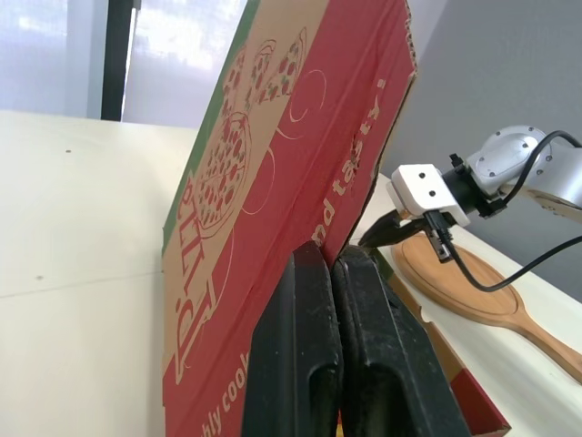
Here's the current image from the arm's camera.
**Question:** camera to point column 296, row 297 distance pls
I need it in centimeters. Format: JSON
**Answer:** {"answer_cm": 6.8}

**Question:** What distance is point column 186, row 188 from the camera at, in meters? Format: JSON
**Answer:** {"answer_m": 0.263}

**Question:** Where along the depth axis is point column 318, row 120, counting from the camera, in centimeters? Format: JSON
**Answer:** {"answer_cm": 12.3}

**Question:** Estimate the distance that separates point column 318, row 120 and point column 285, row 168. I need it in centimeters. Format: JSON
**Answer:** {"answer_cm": 2.3}

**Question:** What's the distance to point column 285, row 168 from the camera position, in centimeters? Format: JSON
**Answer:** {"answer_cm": 13.7}

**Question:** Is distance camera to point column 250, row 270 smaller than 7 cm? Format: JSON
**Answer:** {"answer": false}

